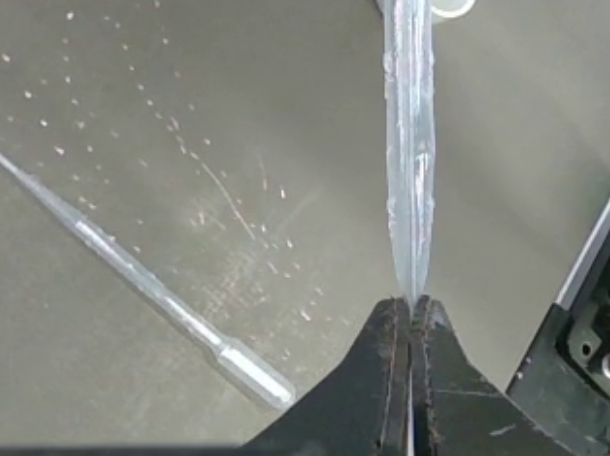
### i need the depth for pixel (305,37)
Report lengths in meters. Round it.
0.36 m

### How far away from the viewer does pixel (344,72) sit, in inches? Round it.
15 in

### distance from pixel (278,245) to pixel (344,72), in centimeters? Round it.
9 cm

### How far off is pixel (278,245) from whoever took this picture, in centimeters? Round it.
34 cm

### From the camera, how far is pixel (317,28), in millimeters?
369 mm

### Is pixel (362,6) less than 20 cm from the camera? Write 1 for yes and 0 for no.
0

